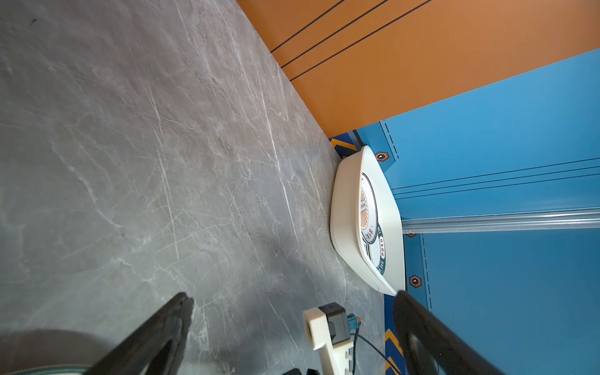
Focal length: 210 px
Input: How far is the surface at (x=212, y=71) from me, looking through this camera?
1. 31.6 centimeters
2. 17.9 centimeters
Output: 1
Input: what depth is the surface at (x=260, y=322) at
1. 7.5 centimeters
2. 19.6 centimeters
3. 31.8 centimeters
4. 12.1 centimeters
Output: 3
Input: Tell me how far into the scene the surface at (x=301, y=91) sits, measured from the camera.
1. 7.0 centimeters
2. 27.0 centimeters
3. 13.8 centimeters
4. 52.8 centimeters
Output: 4
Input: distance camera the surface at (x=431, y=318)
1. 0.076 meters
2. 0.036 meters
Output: 1
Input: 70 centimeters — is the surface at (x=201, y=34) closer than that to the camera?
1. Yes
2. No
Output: 1
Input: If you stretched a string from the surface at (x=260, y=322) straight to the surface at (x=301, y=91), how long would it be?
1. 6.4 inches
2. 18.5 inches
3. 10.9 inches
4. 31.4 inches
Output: 2
